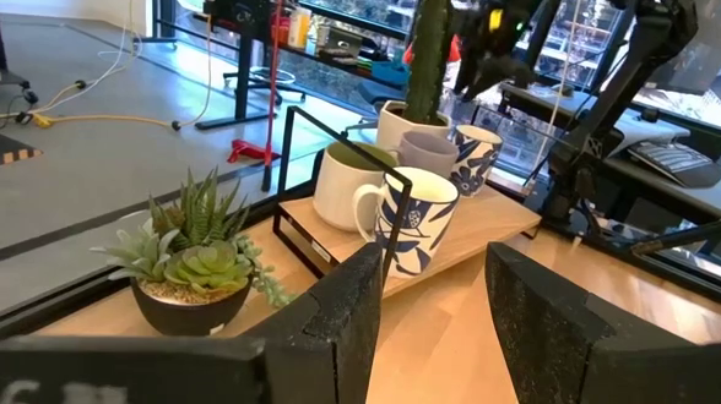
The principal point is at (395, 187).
Along the camera axes (x right, y up, z backward), how far is the pale handle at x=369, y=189 from the camera in each direction? Give signed values in centimeters. (-2.7, -0.2, -41.2)
